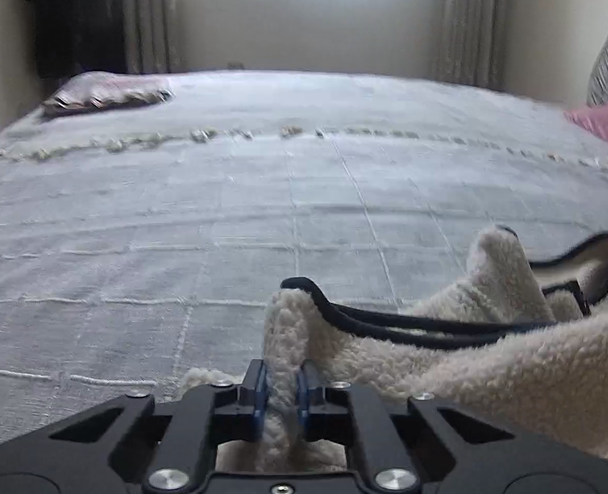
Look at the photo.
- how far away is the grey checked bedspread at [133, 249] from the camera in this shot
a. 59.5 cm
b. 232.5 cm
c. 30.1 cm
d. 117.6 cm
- c.
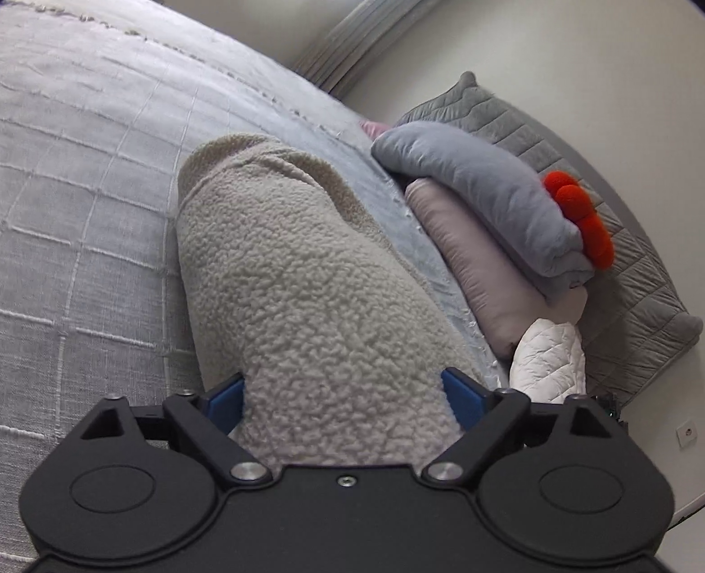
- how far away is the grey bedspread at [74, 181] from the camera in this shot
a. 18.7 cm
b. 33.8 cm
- a.
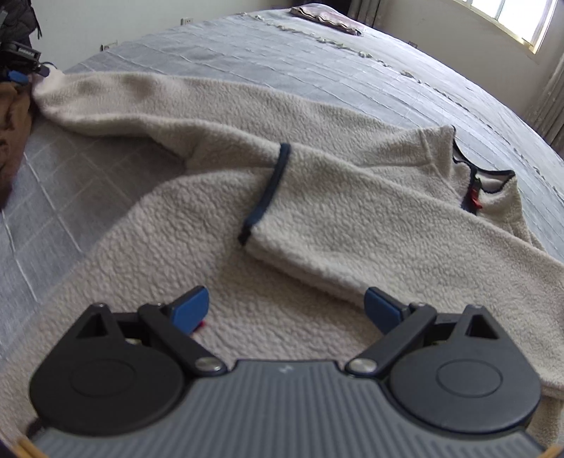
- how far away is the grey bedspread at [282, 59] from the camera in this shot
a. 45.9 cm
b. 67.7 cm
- a.
